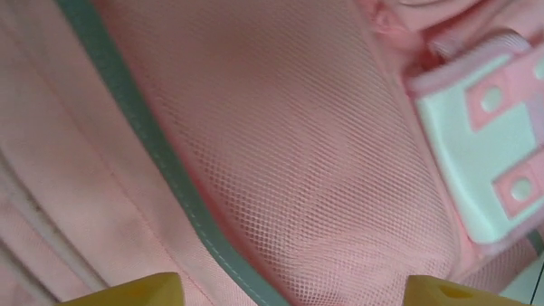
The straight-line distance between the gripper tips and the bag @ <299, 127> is 68mm.
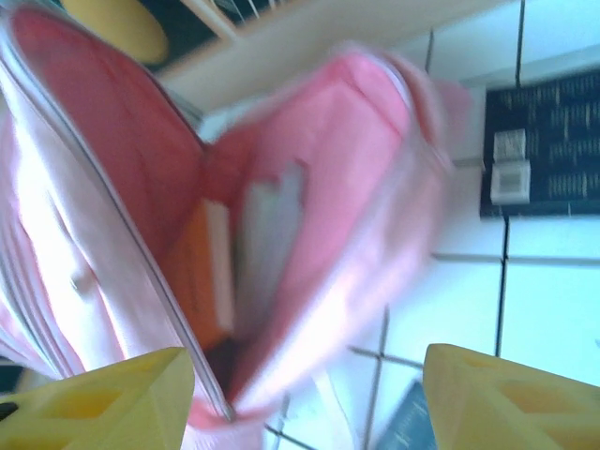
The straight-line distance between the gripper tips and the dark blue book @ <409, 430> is 264mm.
